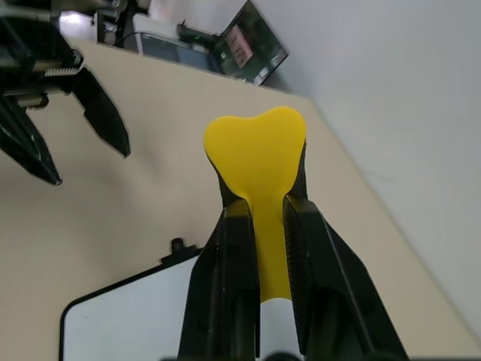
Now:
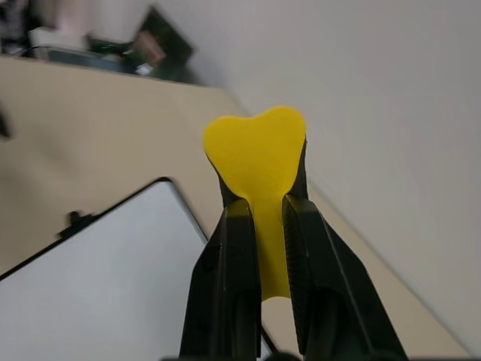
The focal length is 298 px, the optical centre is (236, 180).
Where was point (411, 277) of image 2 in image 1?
out of view
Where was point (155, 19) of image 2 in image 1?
[252, 17]
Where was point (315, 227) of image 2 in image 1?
on the gripper
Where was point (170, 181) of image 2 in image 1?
hidden
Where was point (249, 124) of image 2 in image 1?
moved
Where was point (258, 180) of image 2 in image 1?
moved
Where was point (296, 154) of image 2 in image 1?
moved
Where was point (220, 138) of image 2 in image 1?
moved
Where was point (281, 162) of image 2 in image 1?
moved
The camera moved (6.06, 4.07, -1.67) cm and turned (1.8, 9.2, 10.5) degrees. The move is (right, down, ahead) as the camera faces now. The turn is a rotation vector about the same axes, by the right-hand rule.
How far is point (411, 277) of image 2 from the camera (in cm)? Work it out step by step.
Same point in image 1: out of view, so can't triangulate
Estimated depth: about 52.7 cm
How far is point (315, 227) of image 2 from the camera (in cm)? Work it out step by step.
Same point in image 1: it moves with the camera, so can't triangulate
Estimated depth: about 7.4 cm
